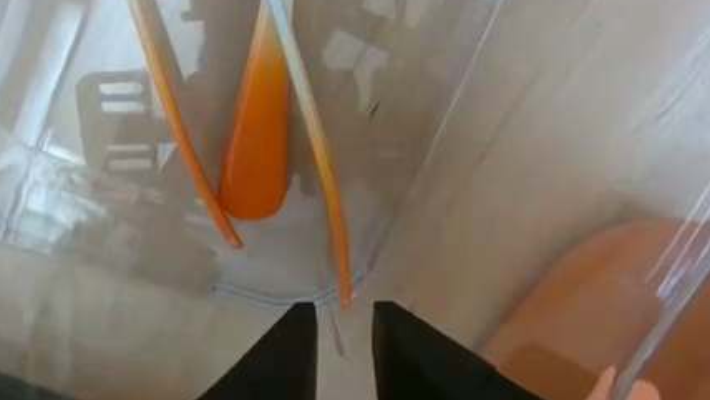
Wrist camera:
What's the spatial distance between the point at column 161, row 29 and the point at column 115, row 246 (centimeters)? 6.1
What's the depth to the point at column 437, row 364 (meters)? 0.077
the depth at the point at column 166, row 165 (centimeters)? 14.1
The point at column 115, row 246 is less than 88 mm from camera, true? No.
